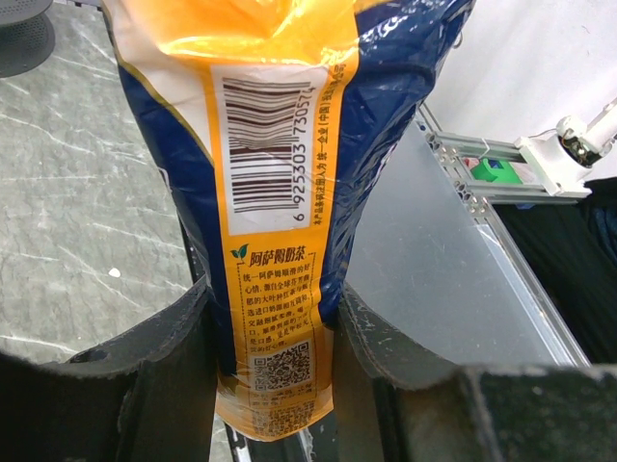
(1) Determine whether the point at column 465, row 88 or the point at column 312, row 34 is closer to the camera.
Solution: point at column 312, row 34
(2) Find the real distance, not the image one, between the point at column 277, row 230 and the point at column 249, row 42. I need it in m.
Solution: 0.038
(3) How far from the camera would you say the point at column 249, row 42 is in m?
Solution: 0.065
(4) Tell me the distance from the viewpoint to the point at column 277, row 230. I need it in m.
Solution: 0.088
